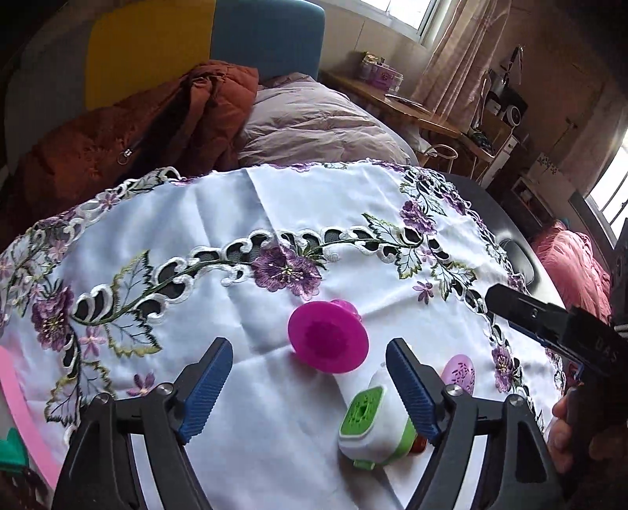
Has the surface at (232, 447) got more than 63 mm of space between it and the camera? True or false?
true
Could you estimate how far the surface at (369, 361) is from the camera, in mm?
around 179 mm
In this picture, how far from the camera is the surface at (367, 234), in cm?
around 26.1 cm
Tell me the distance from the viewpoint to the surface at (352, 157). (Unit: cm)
around 40.4 cm
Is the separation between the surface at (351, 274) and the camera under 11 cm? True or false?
false
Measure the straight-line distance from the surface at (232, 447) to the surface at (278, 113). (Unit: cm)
around 51.9 cm
